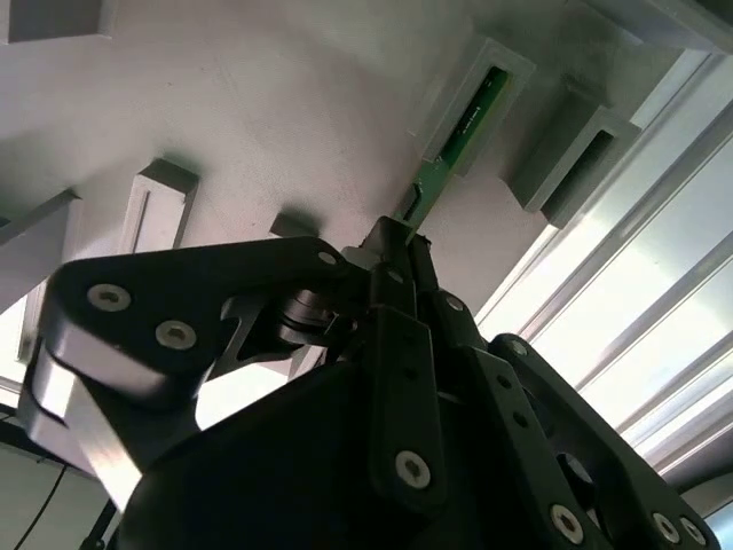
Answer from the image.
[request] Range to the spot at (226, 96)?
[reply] Looks like 0.145 m.
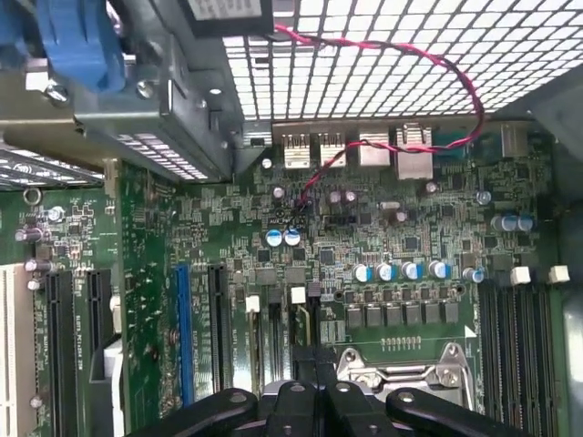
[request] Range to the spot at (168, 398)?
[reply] Looks like 0.157 m.
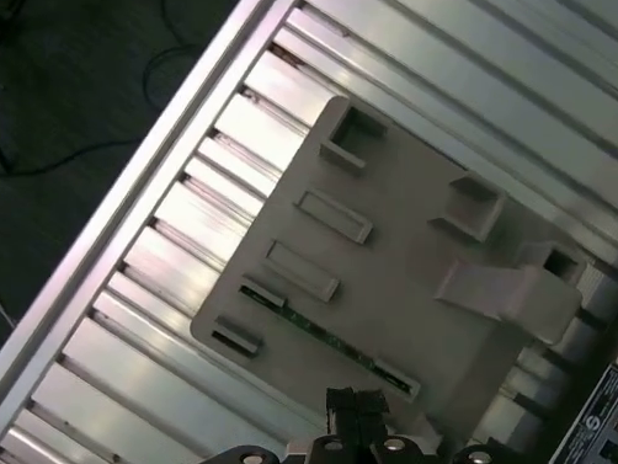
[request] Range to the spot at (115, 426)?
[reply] Looks like 0.360 m.
